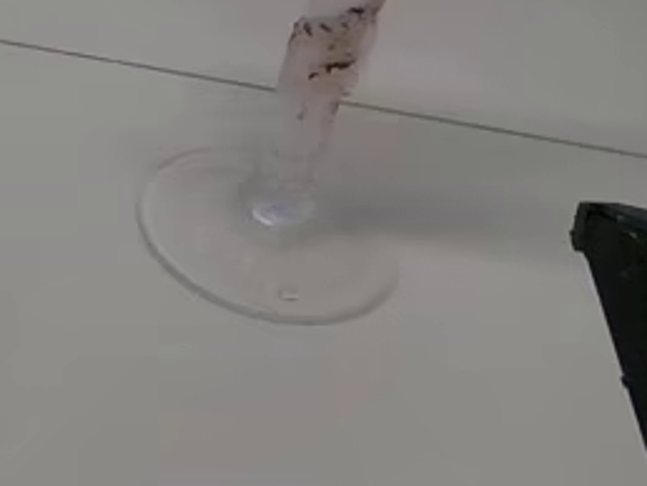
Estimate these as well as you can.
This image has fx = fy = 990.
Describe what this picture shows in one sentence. A clear object with a round, flat base and an upright stem with dark marks near its top stands on a pale surface crossed by a thin dark line, with a black gripper part at the right edge.
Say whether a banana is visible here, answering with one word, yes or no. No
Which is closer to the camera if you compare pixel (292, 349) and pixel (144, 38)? Pixel (292, 349).
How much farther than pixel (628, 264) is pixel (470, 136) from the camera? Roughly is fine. Around 247 millimetres.
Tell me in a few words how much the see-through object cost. Can't tell from the photo.
